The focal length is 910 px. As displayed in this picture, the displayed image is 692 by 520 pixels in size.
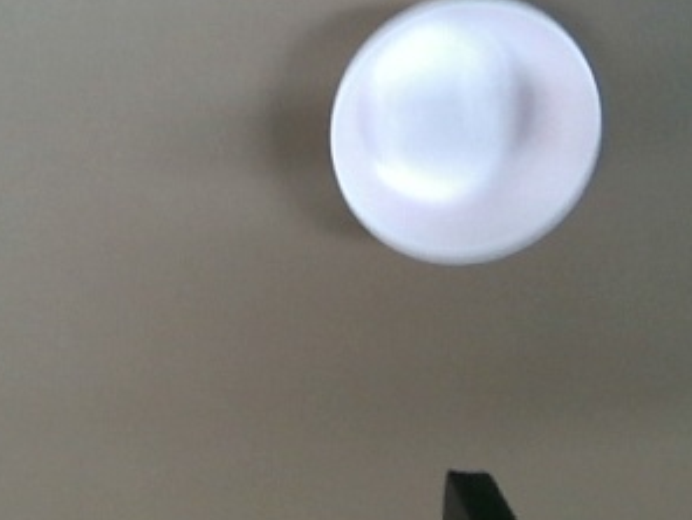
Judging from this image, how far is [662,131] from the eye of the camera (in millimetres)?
462

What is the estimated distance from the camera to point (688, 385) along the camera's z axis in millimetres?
518

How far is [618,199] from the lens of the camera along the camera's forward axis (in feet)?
1.55

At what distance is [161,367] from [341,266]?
11.0 cm

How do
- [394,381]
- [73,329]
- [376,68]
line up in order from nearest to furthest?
[376,68], [73,329], [394,381]

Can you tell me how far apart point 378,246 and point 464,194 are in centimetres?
5.0

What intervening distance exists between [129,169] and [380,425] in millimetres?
197

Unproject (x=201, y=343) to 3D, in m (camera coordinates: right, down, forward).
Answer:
(-0.077, 0.044, 0.479)

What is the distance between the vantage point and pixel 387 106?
1.445ft

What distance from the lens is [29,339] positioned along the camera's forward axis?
46.8cm

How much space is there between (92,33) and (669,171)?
0.29 meters

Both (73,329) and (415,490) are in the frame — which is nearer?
(73,329)

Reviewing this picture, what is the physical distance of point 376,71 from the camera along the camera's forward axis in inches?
16.93

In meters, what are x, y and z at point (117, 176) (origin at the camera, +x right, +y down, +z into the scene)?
(-0.114, -0.042, 0.439)

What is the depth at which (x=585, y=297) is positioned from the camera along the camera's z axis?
1.616ft

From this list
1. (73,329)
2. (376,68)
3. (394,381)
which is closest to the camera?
(376,68)

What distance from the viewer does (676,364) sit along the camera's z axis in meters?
0.51

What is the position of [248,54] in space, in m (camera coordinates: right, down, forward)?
(-0.047, -0.098, 0.423)

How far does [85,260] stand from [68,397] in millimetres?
82

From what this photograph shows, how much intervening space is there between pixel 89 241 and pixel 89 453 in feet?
0.41

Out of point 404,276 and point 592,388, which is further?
point 592,388

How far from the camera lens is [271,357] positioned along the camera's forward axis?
1.597ft

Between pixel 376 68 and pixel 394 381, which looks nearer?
pixel 376 68
